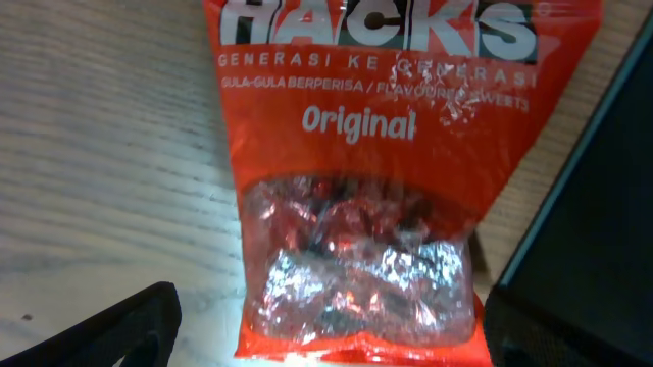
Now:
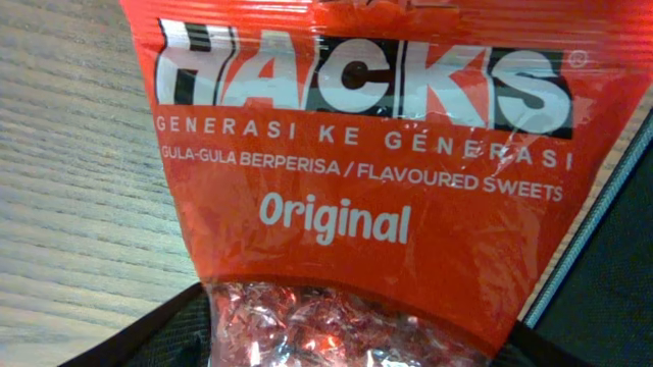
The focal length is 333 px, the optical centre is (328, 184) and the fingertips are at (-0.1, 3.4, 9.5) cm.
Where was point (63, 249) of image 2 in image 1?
[127, 178]
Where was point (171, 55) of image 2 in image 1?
[231, 8]
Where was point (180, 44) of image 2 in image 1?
[238, 0]
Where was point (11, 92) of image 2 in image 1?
[102, 38]
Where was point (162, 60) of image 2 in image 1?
[225, 12]
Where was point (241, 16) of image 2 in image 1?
out of view
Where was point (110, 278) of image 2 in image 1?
[165, 206]
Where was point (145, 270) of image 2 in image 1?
[195, 199]
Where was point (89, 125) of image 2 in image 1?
[160, 69]
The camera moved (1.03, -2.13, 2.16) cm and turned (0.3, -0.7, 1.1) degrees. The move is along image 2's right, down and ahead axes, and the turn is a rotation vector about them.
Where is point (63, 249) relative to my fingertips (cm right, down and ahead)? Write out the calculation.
In image 1: (127, 178)
Lens distortion: small
Corrected for the turn = (127, 178) rotated by (-0.3, 0.7, -1.1) degrees = (132, 184)
Disparity in x = 132 − 63 = 69 px
Pixels from centre = 132 − 328 = -196 px
Depth = (focal length × move right − pixels from centre × move ahead) ÷ disparity = (333 × 1.03 − (-196) × 2.16) ÷ 69 = (342.99 − (-423.36)) ÷ 69 = 766.35 ÷ 69 = 11.1 cm
Right of the camera ≈ -9.0 cm
Down from the camera ≈ 2.2 cm
From the fingertips = (right, down, depth) − fingertips = (-9.0, 2.2, 11.1) − (-0.1, 3.4, 9.5) = (-8.9, -1.2, 1.6) cm
Between the fingers? no
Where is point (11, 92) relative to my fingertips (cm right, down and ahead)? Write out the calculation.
In image 1: (102, 38)
Lens distortion: small
Corrected for the turn = (102, 38) rotated by (-0.3, 0.7, -1.1) degrees = (106, 46)
Disparity in x = 106 − 11 = 95 px
Pixels from centre = 106 − 328 = -222 px
Depth = (focal length × move right − pixels from centre × move ahead) ÷ disparity = (333 × 1.03 − (-222) × 2.16) ÷ 95 = (342.99 − (-479.52)) ÷ 95 = 822.51 ÷ 95 = 8.7 cm
Right of the camera ≈ -8.4 cm
Down from the camera ≈ -2.4 cm
From the fingertips = (right, down, depth) − fingertips = (-8.4, -2.4, 8.7) − (-0.1, 3.4, 9.5) = (-8.3, -5.8, -0.8) cm
Between the fingers? no
